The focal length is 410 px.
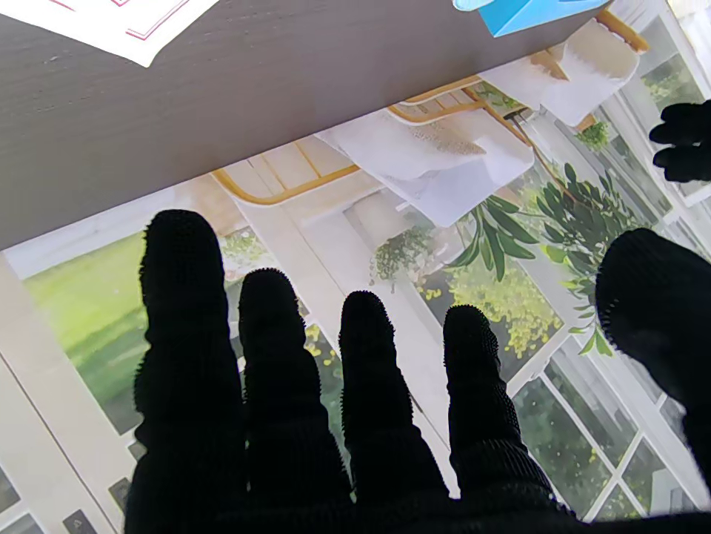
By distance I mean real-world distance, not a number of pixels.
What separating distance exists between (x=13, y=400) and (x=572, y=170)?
84.3 cm

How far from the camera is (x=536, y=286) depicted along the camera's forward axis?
0.59m

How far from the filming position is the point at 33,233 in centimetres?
40.2

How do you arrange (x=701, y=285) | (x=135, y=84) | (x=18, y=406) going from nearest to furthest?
(x=701, y=285) → (x=135, y=84) → (x=18, y=406)

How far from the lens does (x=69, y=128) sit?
28.4 cm

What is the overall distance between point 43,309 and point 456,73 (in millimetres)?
652

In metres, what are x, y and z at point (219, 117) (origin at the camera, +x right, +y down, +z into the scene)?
(-0.128, -0.141, 0.385)

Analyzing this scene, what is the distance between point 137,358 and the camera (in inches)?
16.30

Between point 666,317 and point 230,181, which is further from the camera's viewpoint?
point 230,181

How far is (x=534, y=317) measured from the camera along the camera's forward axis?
565 millimetres

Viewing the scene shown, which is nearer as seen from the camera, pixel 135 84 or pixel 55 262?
pixel 135 84

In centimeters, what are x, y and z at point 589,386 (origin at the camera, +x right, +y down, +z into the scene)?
(32.8, 16.7, 55.4)

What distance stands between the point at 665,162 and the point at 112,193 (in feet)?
1.65

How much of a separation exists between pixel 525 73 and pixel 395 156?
1.324 feet

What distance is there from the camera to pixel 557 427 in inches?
20.40

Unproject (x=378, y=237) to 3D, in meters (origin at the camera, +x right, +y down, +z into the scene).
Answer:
(0.031, -0.039, 0.531)

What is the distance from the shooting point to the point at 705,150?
0.959 ft

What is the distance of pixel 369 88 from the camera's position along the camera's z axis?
0.52 meters

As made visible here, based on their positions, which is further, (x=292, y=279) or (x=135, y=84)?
(x=292, y=279)

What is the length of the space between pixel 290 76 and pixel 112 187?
20.3 centimetres

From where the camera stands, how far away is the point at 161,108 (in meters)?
0.32

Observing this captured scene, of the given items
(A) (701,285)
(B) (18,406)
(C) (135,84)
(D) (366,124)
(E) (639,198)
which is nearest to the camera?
(A) (701,285)

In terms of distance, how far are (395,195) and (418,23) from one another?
0.21m
